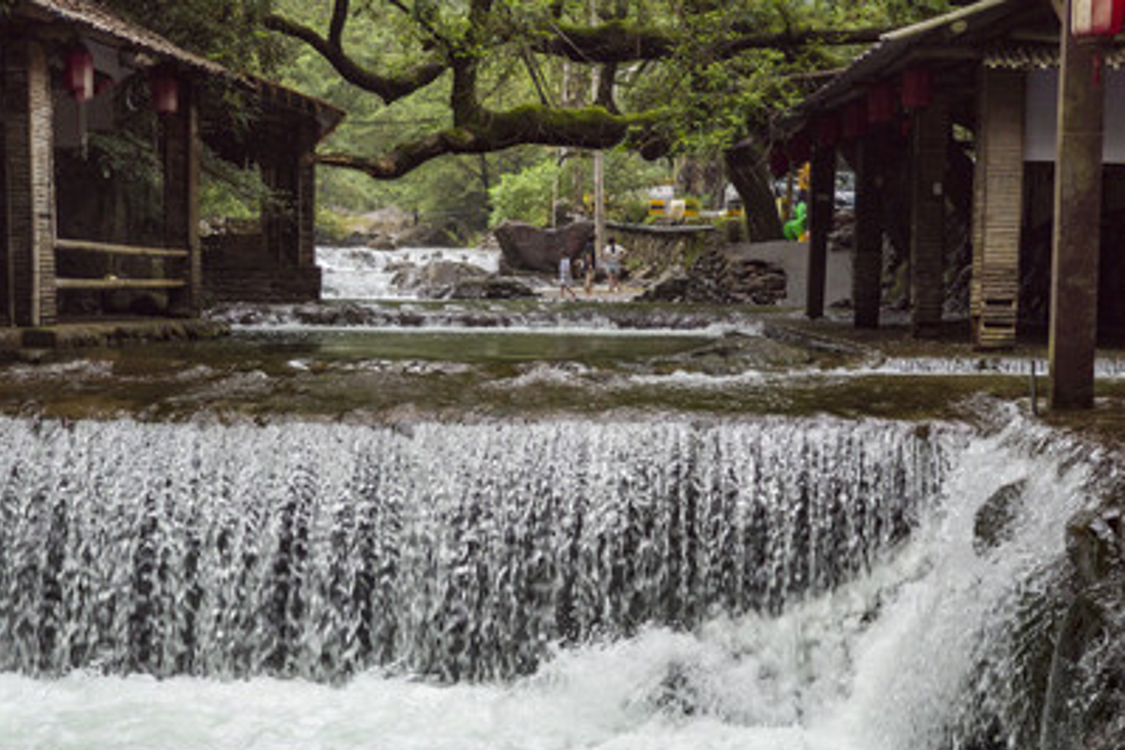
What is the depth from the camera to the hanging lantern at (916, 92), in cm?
1228.9
